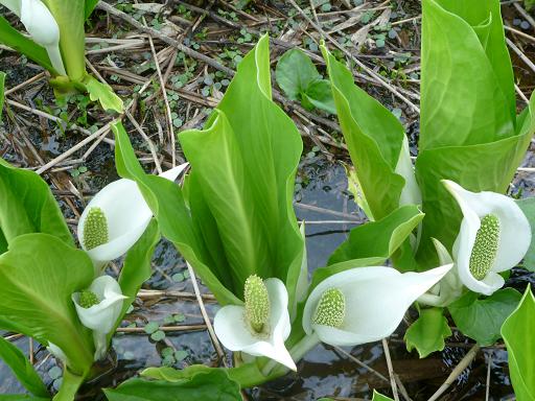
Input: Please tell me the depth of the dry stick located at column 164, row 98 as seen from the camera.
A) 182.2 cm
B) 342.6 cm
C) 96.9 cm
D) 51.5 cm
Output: A)
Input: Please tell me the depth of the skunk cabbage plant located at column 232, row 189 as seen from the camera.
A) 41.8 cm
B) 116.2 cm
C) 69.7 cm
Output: B)
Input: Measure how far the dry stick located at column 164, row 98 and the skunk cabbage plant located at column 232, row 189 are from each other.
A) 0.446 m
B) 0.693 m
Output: B)
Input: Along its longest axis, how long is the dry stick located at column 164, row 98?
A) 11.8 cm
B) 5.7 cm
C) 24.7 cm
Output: C)
